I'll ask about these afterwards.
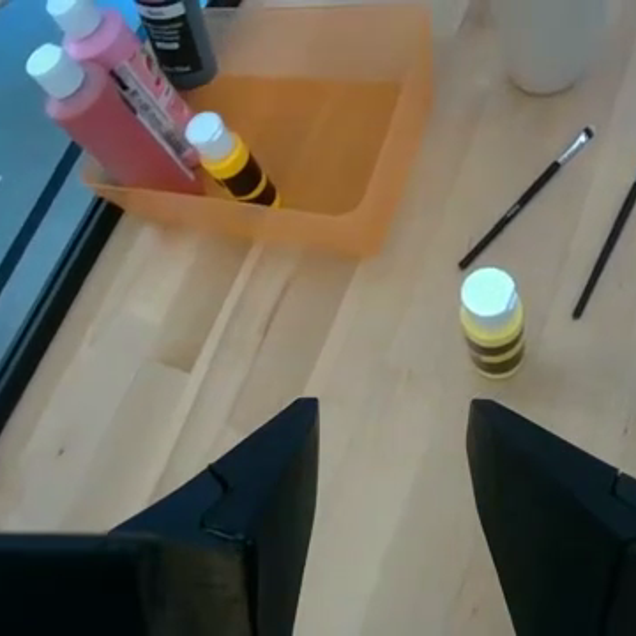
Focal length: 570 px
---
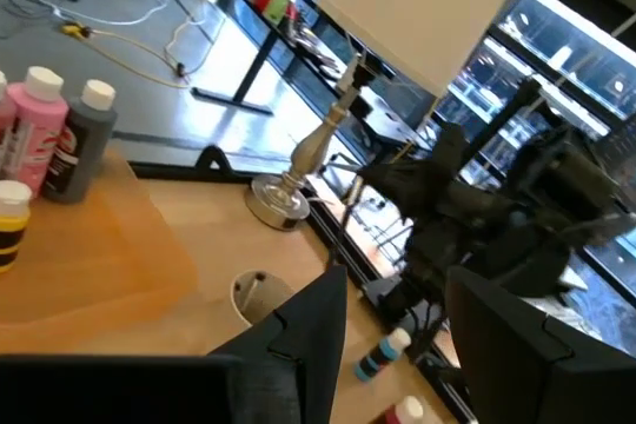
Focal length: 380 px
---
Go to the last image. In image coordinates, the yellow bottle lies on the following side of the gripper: left.
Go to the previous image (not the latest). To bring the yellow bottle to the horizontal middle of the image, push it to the left.
